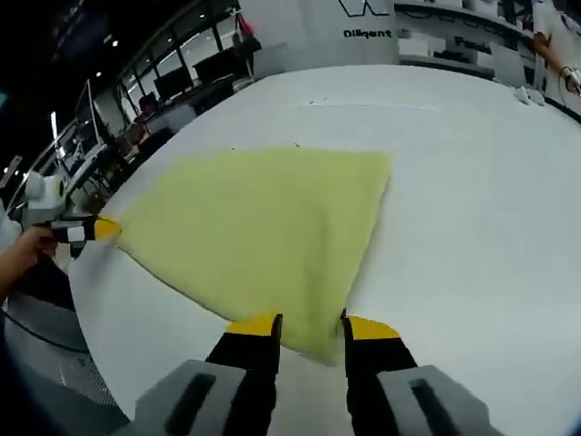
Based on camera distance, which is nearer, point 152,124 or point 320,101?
point 320,101

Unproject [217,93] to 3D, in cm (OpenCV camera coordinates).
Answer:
(-81.3, -132.5, 191.4)

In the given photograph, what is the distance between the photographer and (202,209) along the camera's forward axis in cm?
24.0

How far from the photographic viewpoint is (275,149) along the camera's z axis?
11.36 inches

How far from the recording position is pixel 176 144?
51.6cm

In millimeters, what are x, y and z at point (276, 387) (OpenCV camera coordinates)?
(-11, 105, 101)

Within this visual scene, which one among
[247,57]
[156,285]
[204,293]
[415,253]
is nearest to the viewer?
[415,253]

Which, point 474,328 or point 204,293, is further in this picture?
point 204,293

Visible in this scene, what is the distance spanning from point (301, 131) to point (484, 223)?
0.286 metres

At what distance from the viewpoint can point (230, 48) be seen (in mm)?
2291

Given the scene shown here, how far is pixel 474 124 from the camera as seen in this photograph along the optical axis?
0.233 meters

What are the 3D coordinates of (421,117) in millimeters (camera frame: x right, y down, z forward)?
(211, -167, 274)

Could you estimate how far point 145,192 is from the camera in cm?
35.4

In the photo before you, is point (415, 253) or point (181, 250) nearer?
point (415, 253)

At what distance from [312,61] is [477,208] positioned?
254.4 cm

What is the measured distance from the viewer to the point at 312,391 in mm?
95

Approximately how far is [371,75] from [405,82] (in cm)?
14.7

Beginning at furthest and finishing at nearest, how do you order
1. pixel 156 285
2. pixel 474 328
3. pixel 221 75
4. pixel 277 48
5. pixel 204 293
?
1. pixel 221 75
2. pixel 277 48
3. pixel 156 285
4. pixel 204 293
5. pixel 474 328

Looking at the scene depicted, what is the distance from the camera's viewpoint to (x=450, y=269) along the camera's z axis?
0.118 m

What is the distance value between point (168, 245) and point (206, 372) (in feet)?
0.657

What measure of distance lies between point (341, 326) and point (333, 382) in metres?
0.038

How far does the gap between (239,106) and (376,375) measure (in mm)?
685

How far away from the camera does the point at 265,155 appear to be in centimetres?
28.2
